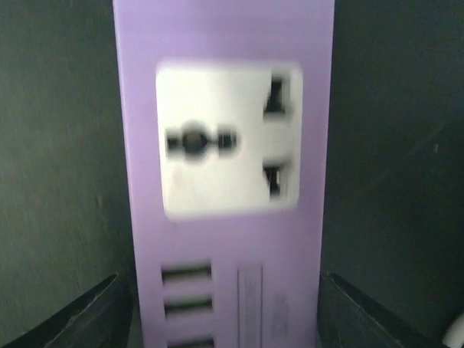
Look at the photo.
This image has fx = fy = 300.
How do I get my jaws over to the purple power strip at column 226, row 246? Need all three directions.
Answer: Right 0.0 centimeters, up 2.2 centimeters, back 0.6 centimeters
Is the small marking at column 282, row 316 sitting left or right of the fingertips?
Answer: Right
The socket at column 230, row 142: how far above or below the gripper axis, as the wrist camera sees it?
Answer: Up 4.8 centimeters
